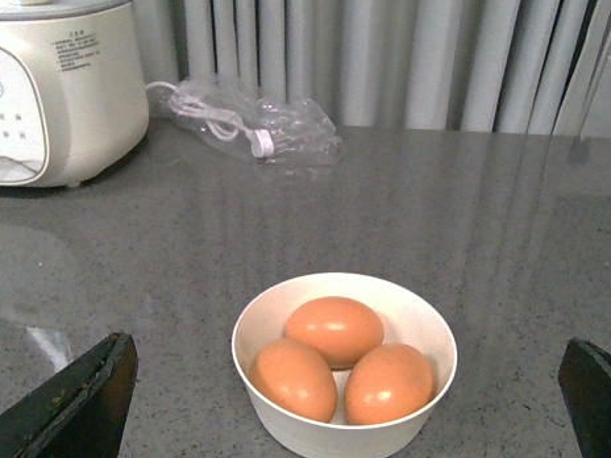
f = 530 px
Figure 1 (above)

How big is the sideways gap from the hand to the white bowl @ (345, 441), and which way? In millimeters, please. 14 millimetres right
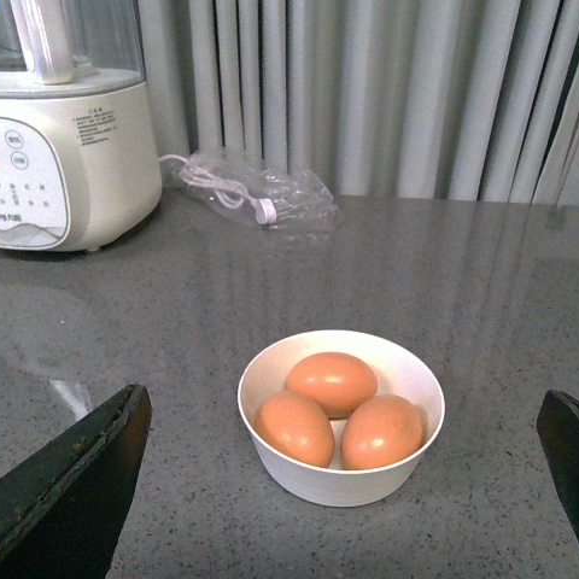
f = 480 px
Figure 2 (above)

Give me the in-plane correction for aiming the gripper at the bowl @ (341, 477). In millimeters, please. 14 millimetres right; 127 millimetres down
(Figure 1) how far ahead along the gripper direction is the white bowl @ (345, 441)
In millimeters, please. 88 millimetres
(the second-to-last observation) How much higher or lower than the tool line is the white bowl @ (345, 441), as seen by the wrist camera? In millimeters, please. 136 millimetres down
